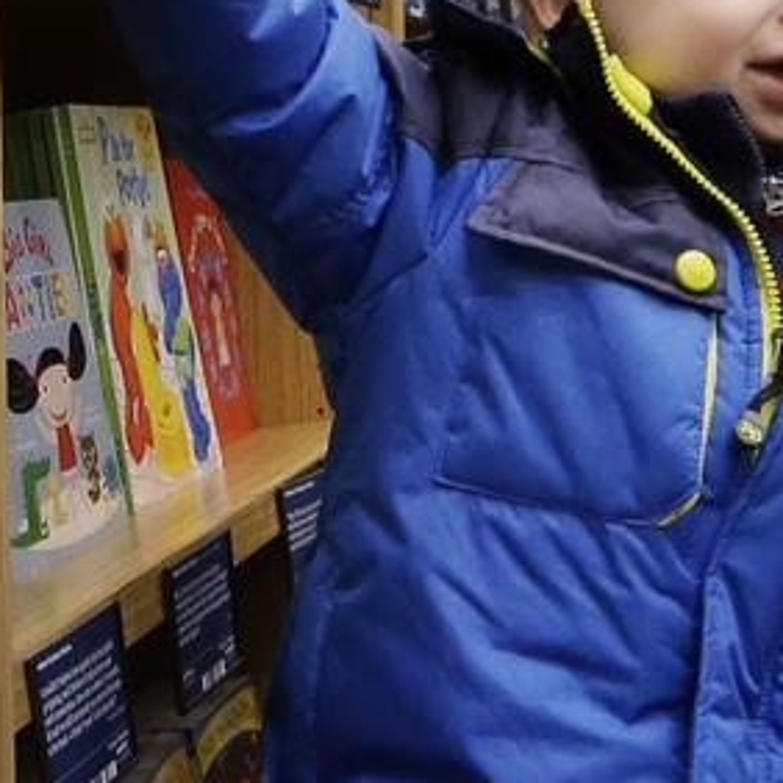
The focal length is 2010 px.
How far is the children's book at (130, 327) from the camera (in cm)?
148.5
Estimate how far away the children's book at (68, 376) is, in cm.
131.4
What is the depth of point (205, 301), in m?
1.658
